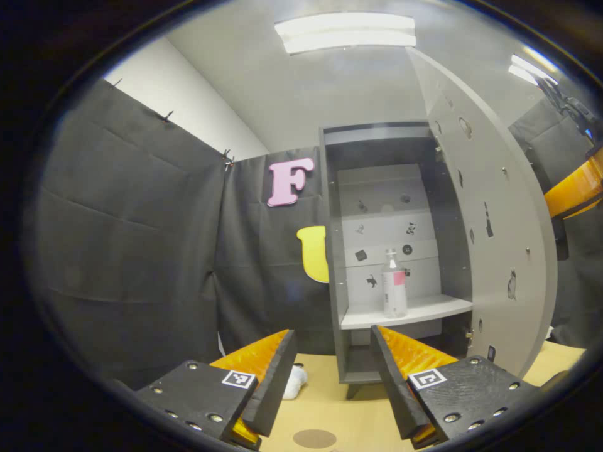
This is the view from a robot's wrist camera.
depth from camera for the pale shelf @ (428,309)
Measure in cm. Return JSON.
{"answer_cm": 41.3}
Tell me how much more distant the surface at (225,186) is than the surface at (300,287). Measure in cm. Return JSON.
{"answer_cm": 32.5}
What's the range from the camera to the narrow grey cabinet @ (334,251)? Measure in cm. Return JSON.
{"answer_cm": 47.0}
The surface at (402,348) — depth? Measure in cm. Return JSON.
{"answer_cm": 9.2}
